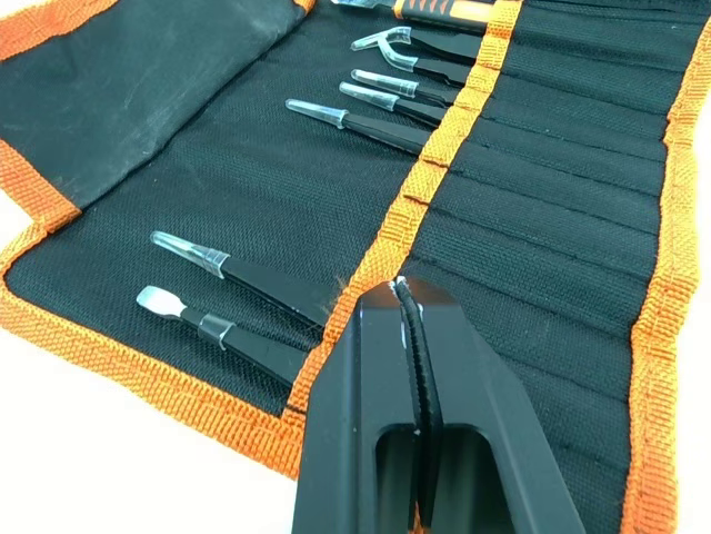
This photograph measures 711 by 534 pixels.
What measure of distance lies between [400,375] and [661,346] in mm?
75

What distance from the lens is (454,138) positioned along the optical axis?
0.14 meters

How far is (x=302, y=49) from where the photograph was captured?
0.586ft

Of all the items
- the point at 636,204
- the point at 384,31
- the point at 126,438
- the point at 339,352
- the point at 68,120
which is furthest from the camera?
the point at 384,31

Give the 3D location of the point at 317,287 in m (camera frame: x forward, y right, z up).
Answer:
(0.113, -0.009, -0.006)

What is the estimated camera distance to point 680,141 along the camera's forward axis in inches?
5.30

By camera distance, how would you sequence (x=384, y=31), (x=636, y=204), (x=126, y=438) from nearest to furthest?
(x=126, y=438), (x=636, y=204), (x=384, y=31)

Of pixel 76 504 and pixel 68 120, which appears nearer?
pixel 76 504

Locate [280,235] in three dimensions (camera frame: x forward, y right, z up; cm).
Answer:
(12.5, -2.0, 0.8)

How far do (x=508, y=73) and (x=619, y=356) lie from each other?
0.11 m

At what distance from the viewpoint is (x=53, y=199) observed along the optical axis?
0.424ft

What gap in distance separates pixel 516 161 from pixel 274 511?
11.5 centimetres

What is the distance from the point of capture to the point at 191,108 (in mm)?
155

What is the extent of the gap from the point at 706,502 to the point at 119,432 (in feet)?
0.40

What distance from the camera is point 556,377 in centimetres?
9.7

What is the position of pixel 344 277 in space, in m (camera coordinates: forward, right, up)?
(0.115, -0.002, -0.003)

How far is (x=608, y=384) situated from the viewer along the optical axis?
0.10 m

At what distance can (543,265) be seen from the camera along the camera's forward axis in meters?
0.11

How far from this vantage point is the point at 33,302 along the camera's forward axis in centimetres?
11.5

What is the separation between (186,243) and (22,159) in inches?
2.40

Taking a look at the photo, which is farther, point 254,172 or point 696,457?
point 254,172

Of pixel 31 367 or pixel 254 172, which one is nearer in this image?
pixel 31 367

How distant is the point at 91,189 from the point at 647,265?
0.524 feet
